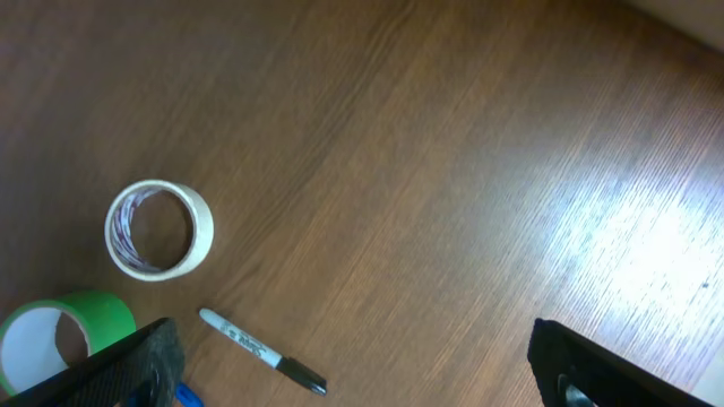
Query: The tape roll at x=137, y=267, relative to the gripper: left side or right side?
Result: I'm going with left.
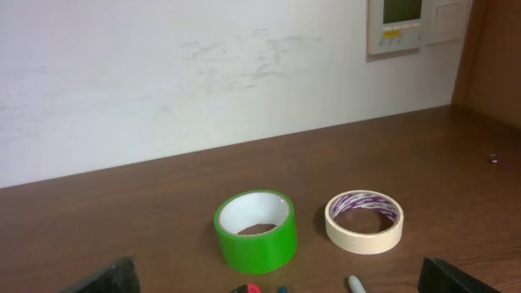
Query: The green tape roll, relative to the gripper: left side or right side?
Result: I'm going with left.
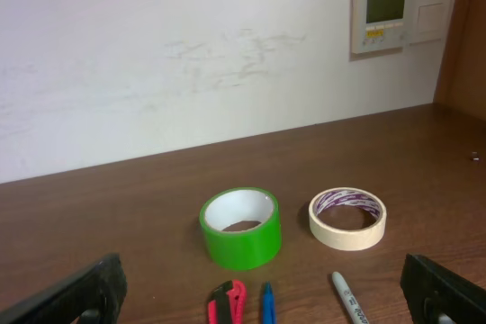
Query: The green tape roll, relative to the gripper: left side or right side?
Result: I'm going with left.
